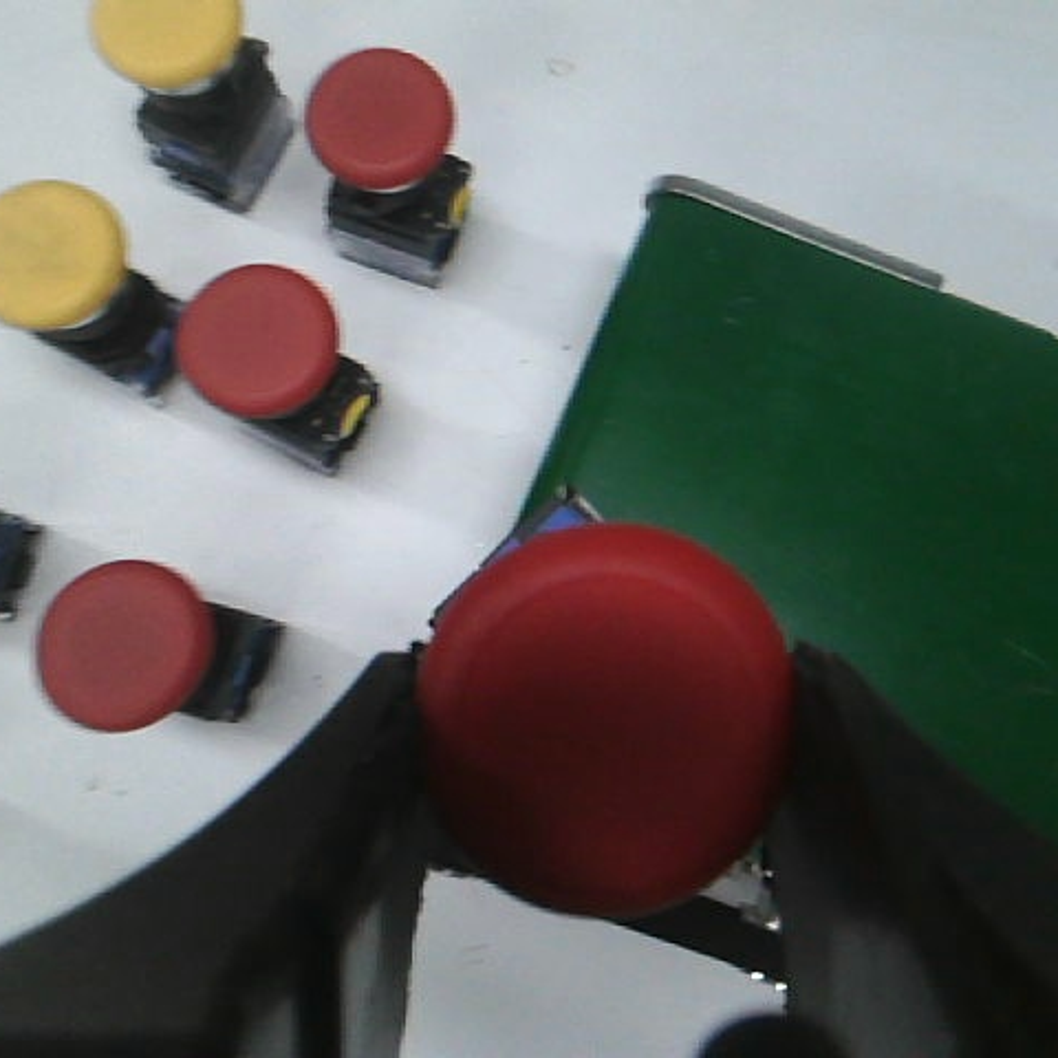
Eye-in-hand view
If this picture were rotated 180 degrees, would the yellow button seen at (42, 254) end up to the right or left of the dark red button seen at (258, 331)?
right
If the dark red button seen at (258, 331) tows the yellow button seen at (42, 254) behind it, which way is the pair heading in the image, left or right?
right
